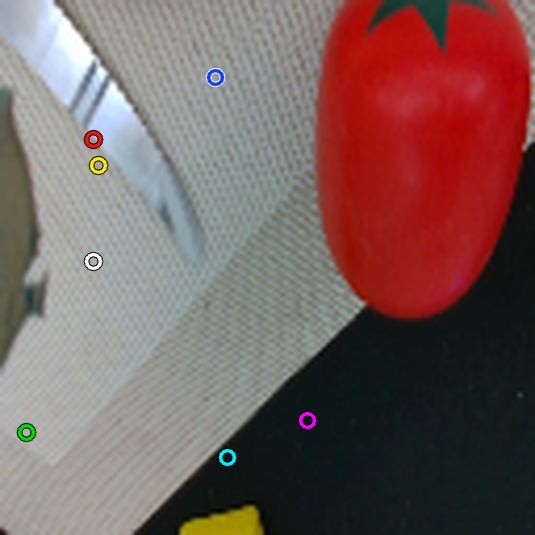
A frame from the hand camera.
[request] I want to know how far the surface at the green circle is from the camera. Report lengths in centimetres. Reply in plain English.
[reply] It's 18.2cm away.
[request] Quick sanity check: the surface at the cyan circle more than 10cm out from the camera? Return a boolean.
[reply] true
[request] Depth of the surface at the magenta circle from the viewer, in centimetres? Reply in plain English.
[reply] 18.2cm, roughly.
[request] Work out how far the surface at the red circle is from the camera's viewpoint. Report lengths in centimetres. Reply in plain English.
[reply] Somewhere near 13.9cm.
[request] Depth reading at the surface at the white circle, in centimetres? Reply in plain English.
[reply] Around 15.5cm.
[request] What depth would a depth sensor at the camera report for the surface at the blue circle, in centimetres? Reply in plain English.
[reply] Around 13.4cm.
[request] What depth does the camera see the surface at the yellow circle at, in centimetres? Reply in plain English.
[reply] Its depth is about 14.2cm.
